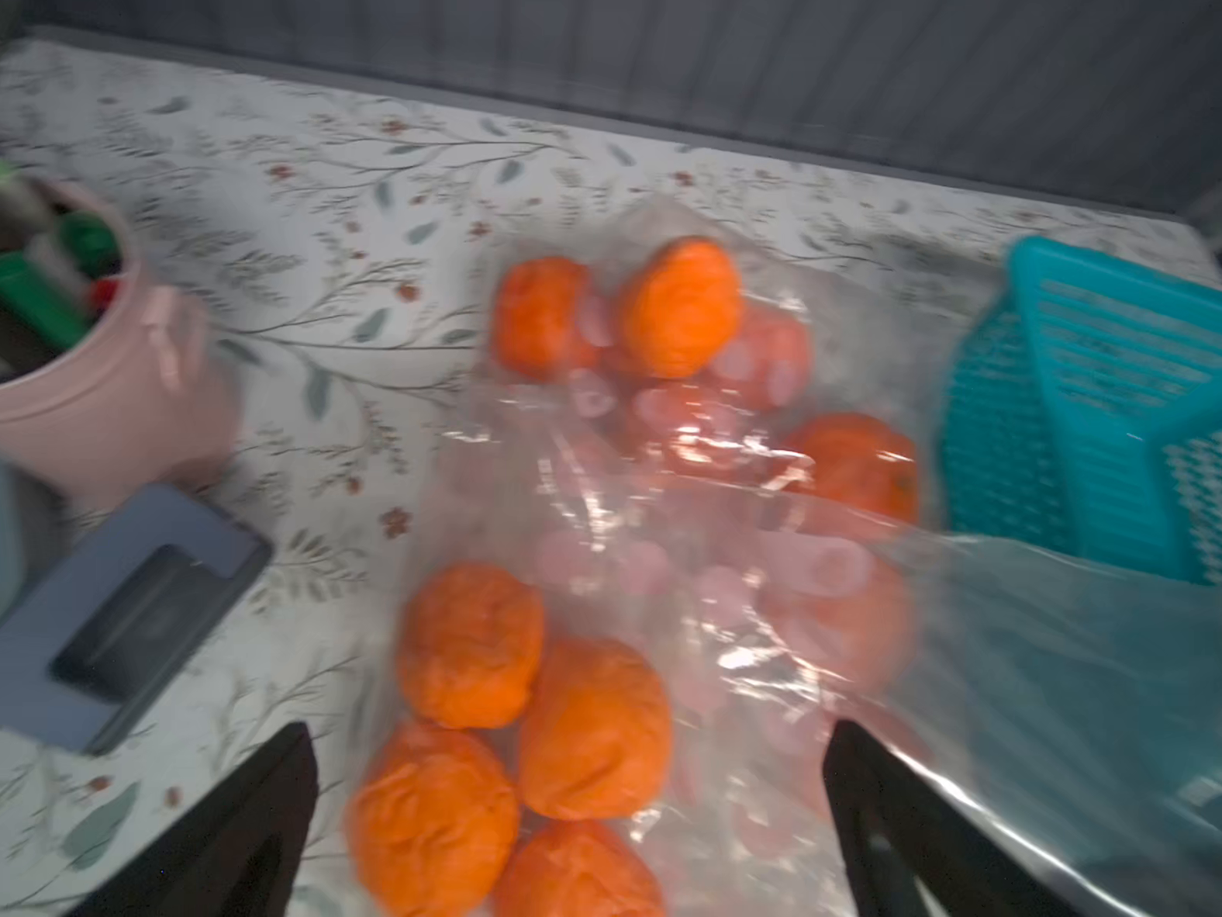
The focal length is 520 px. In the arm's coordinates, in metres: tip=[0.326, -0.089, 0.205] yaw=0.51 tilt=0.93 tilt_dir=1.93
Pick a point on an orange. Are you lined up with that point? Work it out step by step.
Orange: pixel (467, 656)
Spot straight below the gripper: (502, 732)
Error right in the picture ~ -0.017 m
Error up in the picture ~ 0.025 m
Picture right, in the arm's axes = (cos(yaw), sin(yaw)) = (cos(0.51), sin(0.51)) = (0.873, 0.488)
Picture up, in the arm's axes = (-sin(yaw), cos(yaw)) = (-0.488, 0.873)
Move = error right * picture right + error up * picture up = -0.017 * (0.873, 0.488) + 0.025 * (-0.488, 0.873) = (-0.027, 0.014) m
Target = tip + move = (0.326, -0.089) + (-0.027, 0.014) = (0.299, -0.075) m
Distance to move = sqrt((-0.027)**2 + 0.014**2) = 0.030 m
Lined up (within 0.02 m)? 0.030 >= 0.02, so no
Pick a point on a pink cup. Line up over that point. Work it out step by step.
Pink cup: pixel (121, 417)
Spot straight below the gripper: (502, 732)
Error right in the picture ~ -0.163 m
Error up in the picture ~ 0.108 m
Picture right, in the arm's axes = (cos(yaw), sin(yaw)) = (cos(0.51), sin(0.51)) = (0.873, 0.488)
Picture up, in the arm's axes = (-sin(yaw), cos(yaw)) = (-0.488, 0.873)
Move = error right * picture right + error up * picture up = -0.163 * (0.873, 0.488) + 0.108 * (-0.488, 0.873) = (-0.195, 0.015) m
Target = tip + move = (0.326, -0.089) + (-0.195, 0.015) = (0.131, -0.074) m
Distance to move = sqrt((-0.195)**2 + 0.015**2) = 0.196 m
Lined up before the move (within 0.02 m)? 0.196 >= 0.02, so no
